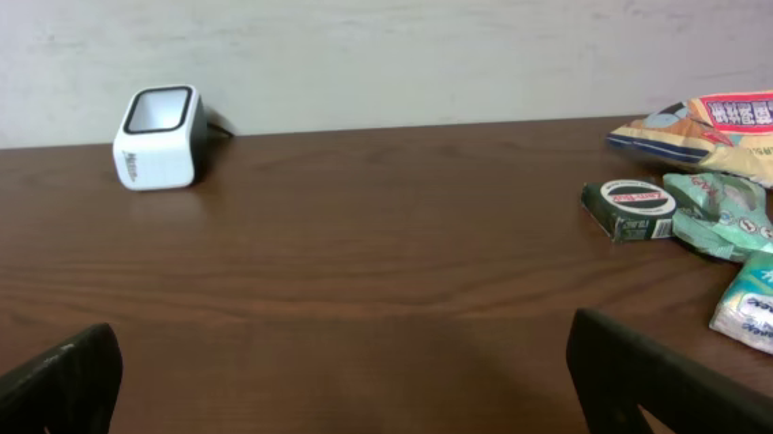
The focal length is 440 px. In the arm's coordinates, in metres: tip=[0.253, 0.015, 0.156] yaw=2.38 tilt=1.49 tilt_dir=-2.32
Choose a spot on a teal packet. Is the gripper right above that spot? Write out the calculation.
Teal packet: at (743, 309)
Where the gripper would land: below the image
Gap right in the image: about 0.248 m
Gap up in the image: about 0.143 m
Image right, in the arm's axes = (cos(yaw), sin(yaw)) = (cos(2.38), sin(2.38)) = (-0.724, 0.690)
Image up, in the arm's axes = (-sin(yaw), cos(yaw)) = (-0.690, -0.724)
Move = gap right * image right + gap up * image up = 0.248 * (-0.724, 0.690) + 0.143 * (-0.690, -0.724) = (-0.278, 0.068) m
New position = tip + move = (0.253, 0.015) + (-0.278, 0.068) = (-0.025, 0.083) m
Distance to move = sqrt((-0.278)^2 + 0.068^2) = 0.286 m
Lined up (within 0.02 m)? 0.286 >= 0.02, so no
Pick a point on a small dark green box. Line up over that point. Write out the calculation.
Small dark green box: at (632, 206)
Where the gripper would land: below the image
Gap right in the image: about 0.244 m
Gap up in the image: about 0.259 m
Image right, in the arm's axes = (cos(yaw), sin(yaw)) = (cos(2.38), sin(2.38)) = (-0.724, 0.690)
Image up, in the arm's axes = (-sin(yaw), cos(yaw)) = (-0.690, -0.724)
Move = gap right * image right + gap up * image up = 0.244 * (-0.724, 0.690) + 0.259 * (-0.690, -0.724) = (-0.355, -0.019) m
New position = tip + move = (0.253, 0.015) + (-0.355, -0.019) = (-0.102, -0.004) m
Distance to move = sqrt((-0.355)^2 + (-0.019)^2) = 0.356 m
Lined up before the move (within 0.02 m)? 0.356 >= 0.02, so no
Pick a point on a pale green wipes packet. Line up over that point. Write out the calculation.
Pale green wipes packet: at (723, 225)
Where the gripper would land: below the image
Gap right in the image: about 0.289 m
Gap up in the image: about 0.220 m
Image right, in the arm's axes = (cos(yaw), sin(yaw)) = (cos(2.38), sin(2.38)) = (-0.724, 0.690)
Image up, in the arm's axes = (-sin(yaw), cos(yaw)) = (-0.690, -0.724)
Move = gap right * image right + gap up * image up = 0.289 * (-0.724, 0.690) + 0.220 * (-0.690, -0.724) = (-0.361, 0.040) m
New position = tip + move = (0.253, 0.015) + (-0.361, 0.040) = (-0.108, 0.055) m
Distance to move = sqrt((-0.361)^2 + 0.040^2) = 0.363 m
Lined up before the move (within 0.02 m)? 0.363 >= 0.02, so no
